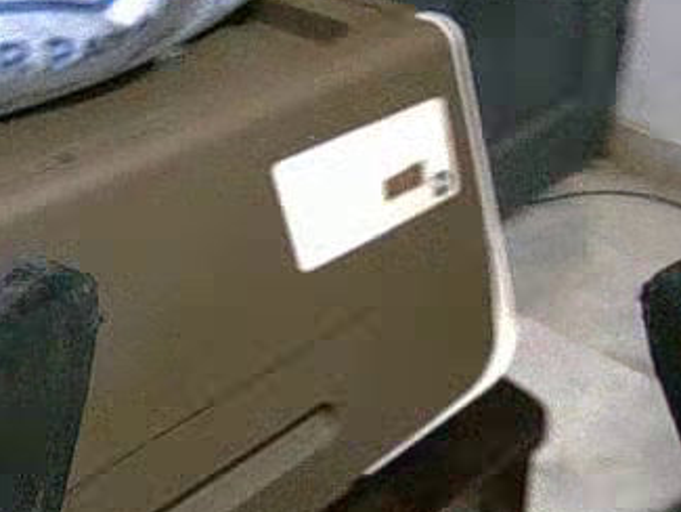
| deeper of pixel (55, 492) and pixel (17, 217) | pixel (17, 217) |
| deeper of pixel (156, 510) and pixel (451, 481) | pixel (451, 481) |
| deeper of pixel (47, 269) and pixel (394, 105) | pixel (394, 105) |
